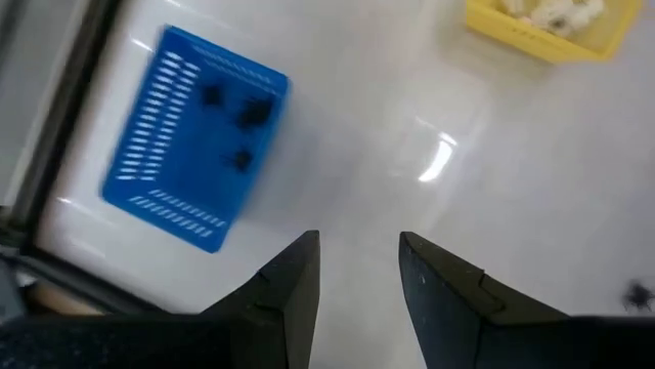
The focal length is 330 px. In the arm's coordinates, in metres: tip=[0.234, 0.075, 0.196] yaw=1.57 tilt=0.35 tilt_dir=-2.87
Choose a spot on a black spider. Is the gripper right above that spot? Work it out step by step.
Black spider: at (638, 297)
Going straight down, the gripper lands at: (363, 205)
Offset right in the image ≈ 0.243 m
Offset up in the image ≈ -0.081 m
Image right, in the arm's axes = (cos(yaw), sin(yaw)) = (cos(1.57), sin(1.57)) = (0.001, 1.000)
Image up, in the arm's axes = (-sin(yaw), cos(yaw)) = (-1.000, 0.001)
Move = offset right × image right + offset up × image up = 0.243 × (0.001, 1.000) + (-0.081) × (-1.000, 0.001) = (0.081, 0.243) m
Goal = tip + move = (0.234, 0.075) + (0.081, 0.243) = (0.315, 0.318) m
Length of the move = √(0.081² + 0.243²) = 0.256 m
Lined up (within 0.02 m)? 0.256 ≥ 0.02, so no
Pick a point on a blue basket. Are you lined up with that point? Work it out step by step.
Blue basket: at (201, 124)
Going straight down, the gripper lands at: (363, 205)
Offset right in the image ≈ -0.152 m
Offset up in the image ≈ 0.077 m
Image right, in the arm's axes = (cos(yaw), sin(yaw)) = (cos(1.57), sin(1.57)) = (0.001, 1.000)
Image up, in the arm's axes = (-sin(yaw), cos(yaw)) = (-1.000, 0.001)
Move = offset right × image right + offset up × image up = -0.152 × (0.001, 1.000) + 0.077 × (-1.000, 0.001) = (-0.077, -0.152) m
Goal = tip + move = (0.234, 0.075) + (-0.077, -0.152) = (0.157, -0.077) m
Length of the move = √((-0.077)² + (-0.152)²) = 0.170 m
Lined up (within 0.02 m)? 0.170 ≥ 0.02, so no
